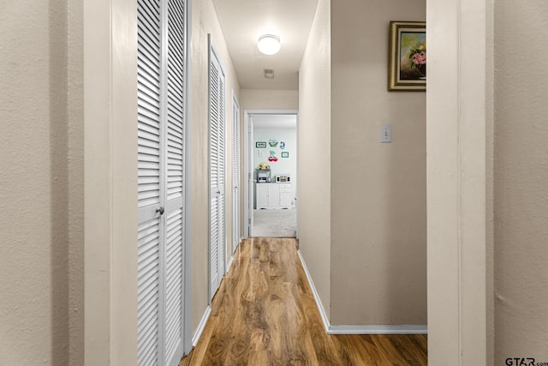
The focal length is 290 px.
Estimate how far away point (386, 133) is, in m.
2.01
